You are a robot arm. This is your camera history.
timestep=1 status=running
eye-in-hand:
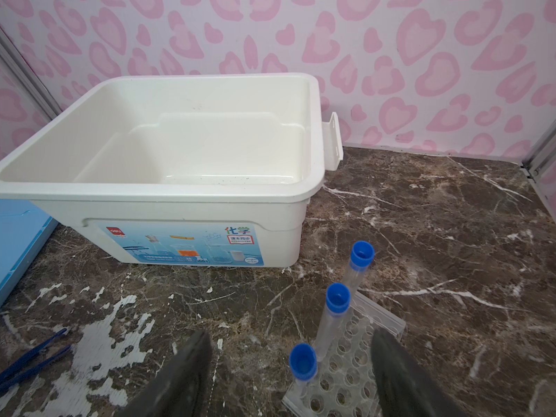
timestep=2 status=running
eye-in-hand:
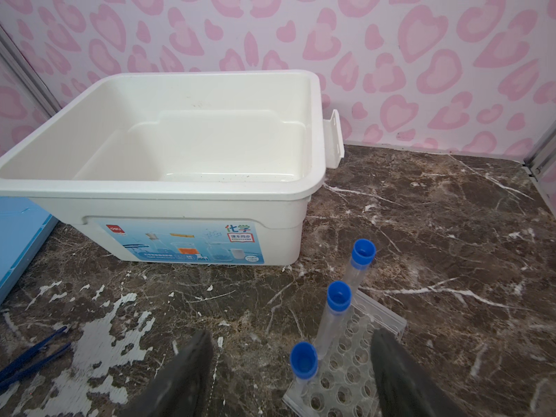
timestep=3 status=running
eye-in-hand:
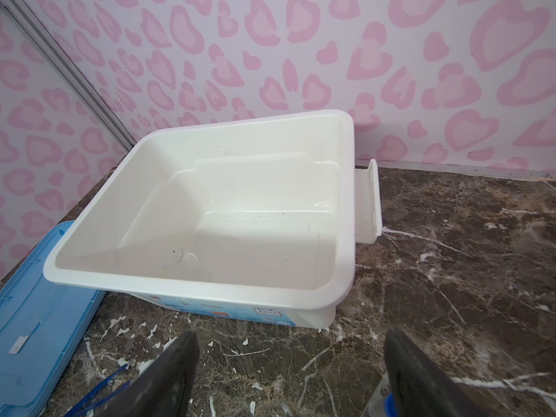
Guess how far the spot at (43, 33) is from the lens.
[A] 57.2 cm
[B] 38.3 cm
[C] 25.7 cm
[A]

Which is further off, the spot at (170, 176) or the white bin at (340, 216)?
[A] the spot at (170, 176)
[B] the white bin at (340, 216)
[A]

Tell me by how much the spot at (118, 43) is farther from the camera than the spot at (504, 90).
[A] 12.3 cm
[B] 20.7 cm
[B]

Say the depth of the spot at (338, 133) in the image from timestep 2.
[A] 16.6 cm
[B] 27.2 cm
[B]

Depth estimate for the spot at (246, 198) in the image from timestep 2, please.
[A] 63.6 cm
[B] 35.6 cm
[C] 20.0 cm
[C]

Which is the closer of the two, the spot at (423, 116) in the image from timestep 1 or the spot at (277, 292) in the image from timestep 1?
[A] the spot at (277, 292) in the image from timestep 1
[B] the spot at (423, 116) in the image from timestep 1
[A]

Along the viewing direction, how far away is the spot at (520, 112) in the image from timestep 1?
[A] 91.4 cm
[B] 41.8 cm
[B]

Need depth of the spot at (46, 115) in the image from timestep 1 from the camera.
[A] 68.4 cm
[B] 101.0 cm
[A]

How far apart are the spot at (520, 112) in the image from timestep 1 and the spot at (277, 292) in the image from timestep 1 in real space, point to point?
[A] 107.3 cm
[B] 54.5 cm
[B]

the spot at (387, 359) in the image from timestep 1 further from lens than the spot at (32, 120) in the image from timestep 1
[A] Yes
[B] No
[B]

